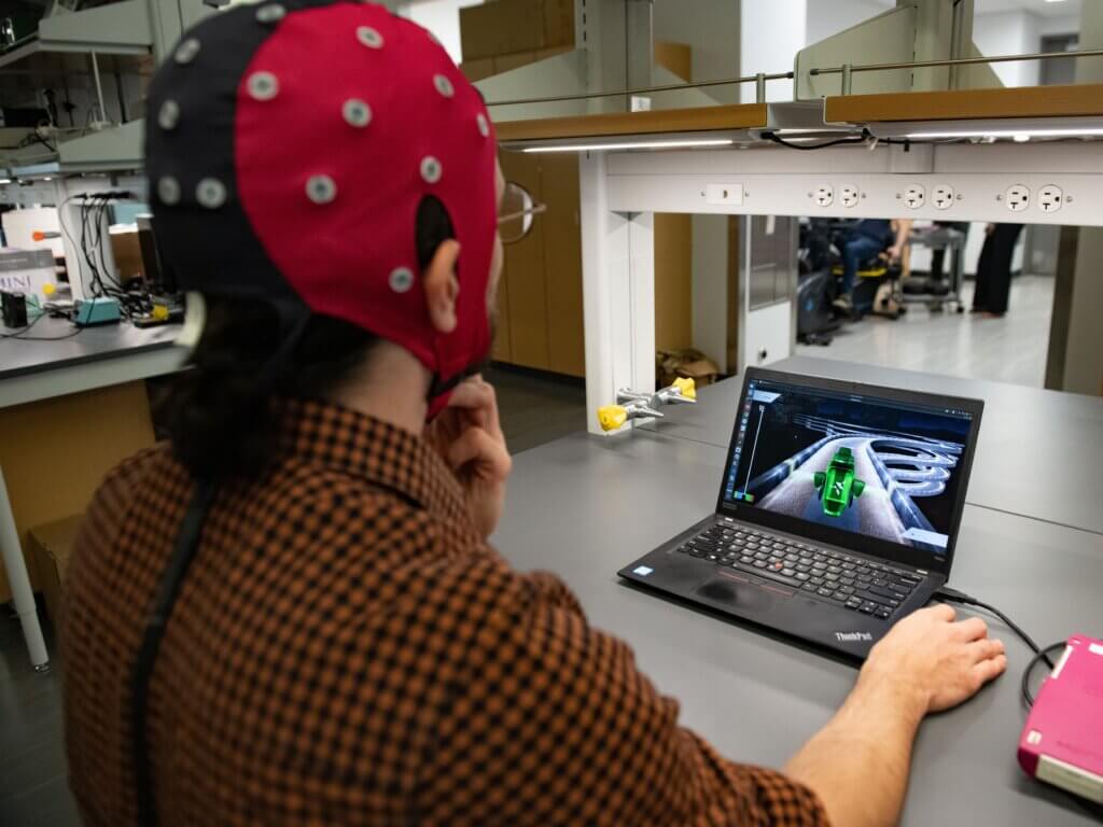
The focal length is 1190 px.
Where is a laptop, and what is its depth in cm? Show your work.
Location: (826, 509)
Endpoints: (684, 599), (981, 410)
Apparent span = sqrt((981 - 684)^2 + (599 - 410)^2) = 352 px
Real span ≈ 45.5 cm
Depth = focal length * real span / apparent span = 1190 * 45.5 / 352 = 153.8 cm
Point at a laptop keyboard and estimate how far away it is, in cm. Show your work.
Location: (807, 566)
Endpoints: (687, 541), (910, 593)
Apparent span = sqrt((910 - 687)^2 + (593 - 541)^2) = 229 px
Real span ≈ 29.1 cm
Depth = focal length * real span / apparent span = 1190 * 29.1 / 229 = 151.2 cm
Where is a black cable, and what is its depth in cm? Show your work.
Location: (995, 611)
Endpoints: (944, 586), (1052, 661)
Apparent span = sqrt((1052 - 944)^2 + (661 - 586)^2) = 131 px
Real span ≈ 16.4 cm
Depth = focal length * real span / apparent span = 1190 * 16.4 / 131 = 149.0 cm
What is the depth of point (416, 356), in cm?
99.3
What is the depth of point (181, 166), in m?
0.931
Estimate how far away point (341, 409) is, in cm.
95.8
